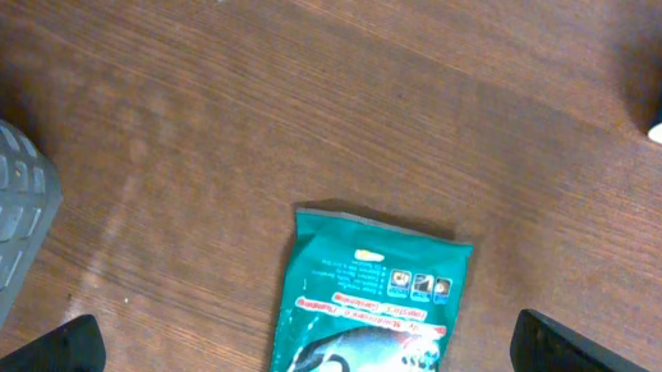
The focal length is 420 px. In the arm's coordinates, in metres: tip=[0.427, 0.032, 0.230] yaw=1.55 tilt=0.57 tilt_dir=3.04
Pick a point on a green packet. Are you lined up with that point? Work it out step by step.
Green packet: at (376, 274)
Going straight down, the gripper lands at: (294, 265)
Error right in the picture: about 0.062 m
Error up in the picture: about -0.007 m
Picture right, in the arm's axes = (cos(yaw), sin(yaw)) = (cos(1.55), sin(1.55)) = (0.021, 1.000)
Picture up, in the arm's axes = (-sin(yaw), cos(yaw)) = (-1.000, 0.021)
Move = error right * picture right + error up * picture up = 0.062 * (0.021, 1.000) + (-0.007) * (-1.000, 0.021) = (0.008, 0.062) m
New position = tip + move = (0.427, 0.032) + (0.008, 0.062) = (0.435, 0.094) m
Distance to move = sqrt(0.008^2 + 0.062^2) = 0.063 m
Lined up (within 0.02 m)? 0.063 >= 0.02, so no
